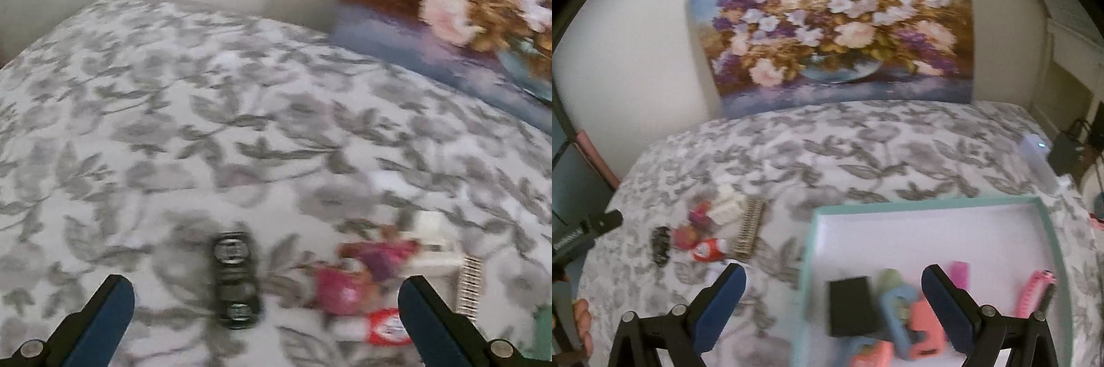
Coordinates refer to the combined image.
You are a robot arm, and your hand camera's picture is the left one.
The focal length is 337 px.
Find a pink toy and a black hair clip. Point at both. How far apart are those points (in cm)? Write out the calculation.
Pink toy: at (338, 285), depth ≈ 21.1 cm
Black hair clip: at (235, 281), depth ≈ 22.2 cm
Gap across the image ≈ 6.9 cm
Depth gap = 22.2 - 21.1 = 1.1 cm
Distance = sqrt(gap across the image^2 + depth gap^2) = sqrt(6.9^2 + 1.1^2) = 7.0 cm
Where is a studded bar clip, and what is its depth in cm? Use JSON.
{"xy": [469, 284], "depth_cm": 22.9}
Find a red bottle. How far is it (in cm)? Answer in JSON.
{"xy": [385, 327], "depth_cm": 20.8}
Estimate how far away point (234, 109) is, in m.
0.36
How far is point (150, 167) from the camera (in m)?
0.31
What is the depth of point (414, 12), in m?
0.37
